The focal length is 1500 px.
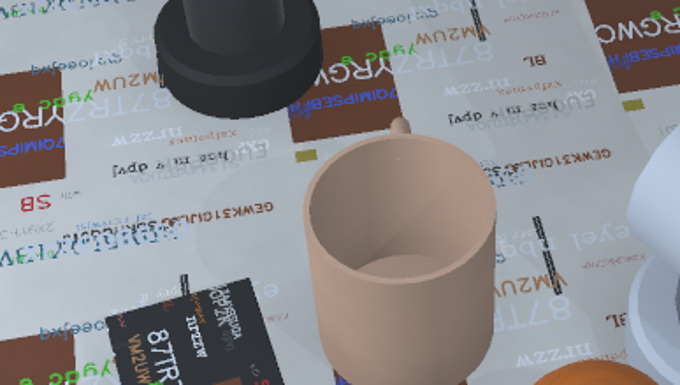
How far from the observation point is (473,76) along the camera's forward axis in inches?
34.44

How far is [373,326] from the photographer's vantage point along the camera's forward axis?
27.32 inches

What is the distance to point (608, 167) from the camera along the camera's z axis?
0.824 metres

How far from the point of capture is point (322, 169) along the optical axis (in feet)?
2.329

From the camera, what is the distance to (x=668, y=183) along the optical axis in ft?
2.136

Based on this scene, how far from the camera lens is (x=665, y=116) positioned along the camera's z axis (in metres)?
0.845

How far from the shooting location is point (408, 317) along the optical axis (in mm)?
685
